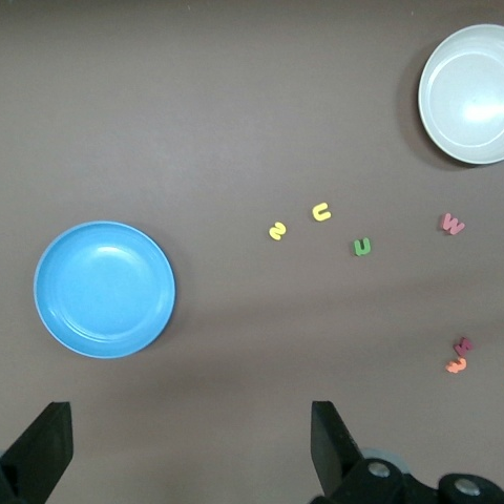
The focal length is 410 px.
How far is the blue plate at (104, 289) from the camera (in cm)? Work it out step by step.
Actual size ≈ 20.2 cm
Edge pixels: (55, 239), (155, 340)
Size in pixels = √((155 − 55)² + (340 − 239)²) = 142 px
Distance from the camera = focal length × actual size ÷ size in pixels = 410 × 20.2 ÷ 142 = 58.3 cm
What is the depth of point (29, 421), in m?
0.61
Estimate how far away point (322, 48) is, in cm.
59.3
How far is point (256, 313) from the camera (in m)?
0.62
